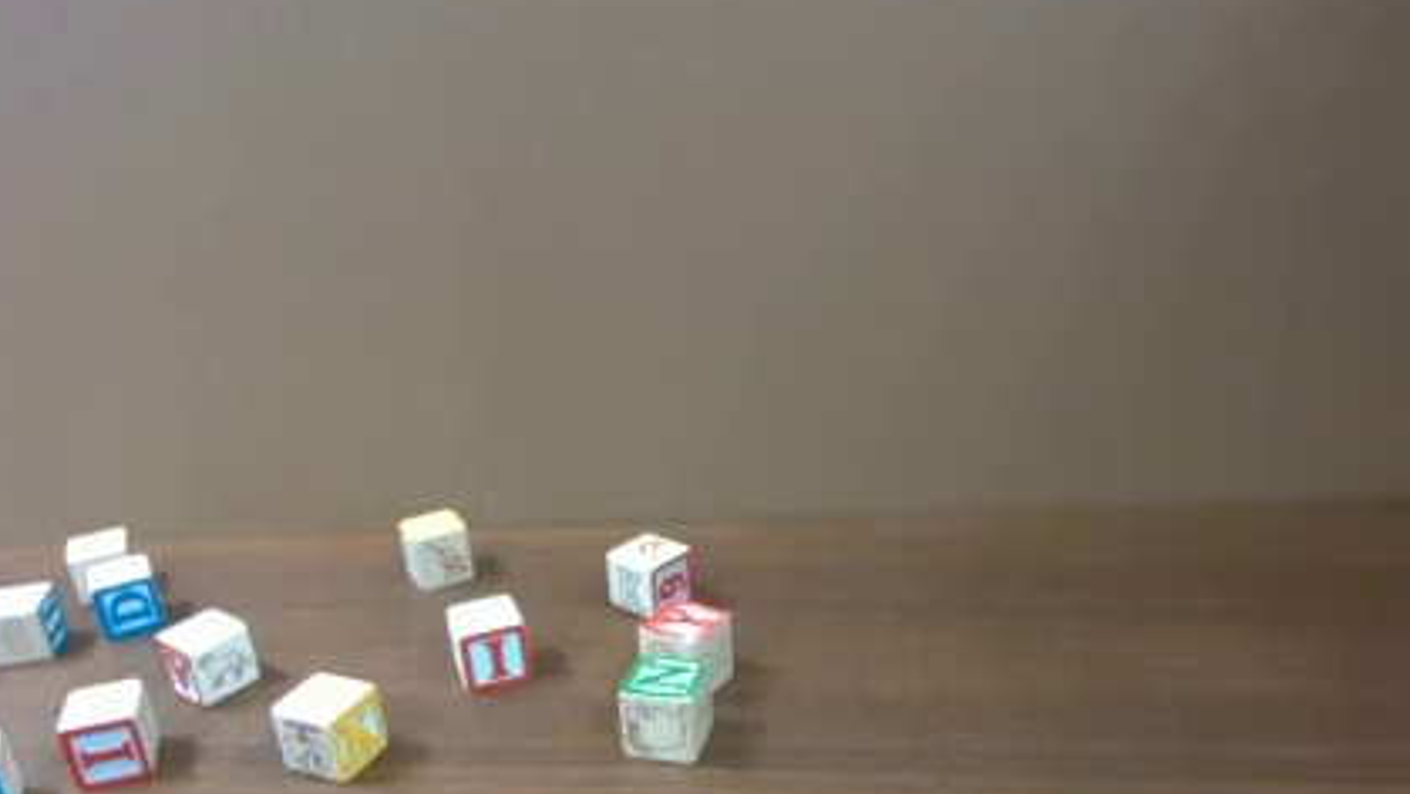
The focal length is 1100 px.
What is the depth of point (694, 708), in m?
0.417
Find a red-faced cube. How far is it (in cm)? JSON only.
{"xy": [492, 647], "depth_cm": 47.7}
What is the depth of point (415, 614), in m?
0.556
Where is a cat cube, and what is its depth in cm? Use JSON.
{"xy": [109, 725], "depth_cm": 43.0}
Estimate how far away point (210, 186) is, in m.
0.572
